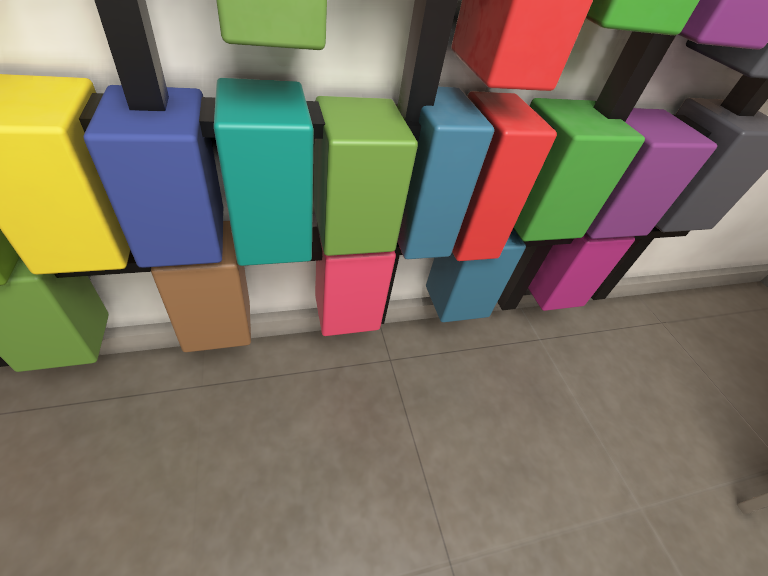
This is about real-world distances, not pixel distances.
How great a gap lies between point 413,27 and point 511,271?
0.69 meters

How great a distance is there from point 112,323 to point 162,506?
0.56 metres

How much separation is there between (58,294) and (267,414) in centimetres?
60.5

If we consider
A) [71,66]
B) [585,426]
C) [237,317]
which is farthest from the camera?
[585,426]

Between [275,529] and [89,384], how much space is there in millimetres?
701

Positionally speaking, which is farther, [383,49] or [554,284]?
[554,284]

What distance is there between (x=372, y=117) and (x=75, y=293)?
809 millimetres

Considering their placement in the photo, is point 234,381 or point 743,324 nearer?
point 234,381

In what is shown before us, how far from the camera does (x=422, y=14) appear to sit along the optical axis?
69.9 cm

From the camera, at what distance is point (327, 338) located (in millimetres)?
1416

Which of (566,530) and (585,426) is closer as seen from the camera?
(566,530)

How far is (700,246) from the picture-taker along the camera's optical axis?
5.616ft

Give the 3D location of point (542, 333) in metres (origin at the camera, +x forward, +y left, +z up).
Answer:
(1.573, -0.618, -0.177)

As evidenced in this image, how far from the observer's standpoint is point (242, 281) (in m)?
1.02

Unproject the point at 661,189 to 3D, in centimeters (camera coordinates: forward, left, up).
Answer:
(104.2, -71.7, 25.5)

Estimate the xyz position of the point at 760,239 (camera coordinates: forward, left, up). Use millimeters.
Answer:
(1790, -1671, 215)

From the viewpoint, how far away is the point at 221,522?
1.00 meters

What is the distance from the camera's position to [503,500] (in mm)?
1128

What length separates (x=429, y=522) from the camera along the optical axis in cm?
106.4

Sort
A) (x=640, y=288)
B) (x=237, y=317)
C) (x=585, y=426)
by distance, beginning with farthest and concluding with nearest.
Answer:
(x=640, y=288), (x=585, y=426), (x=237, y=317)

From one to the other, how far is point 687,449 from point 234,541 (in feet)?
4.59

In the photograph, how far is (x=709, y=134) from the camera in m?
1.04

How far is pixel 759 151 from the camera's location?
3.364 feet
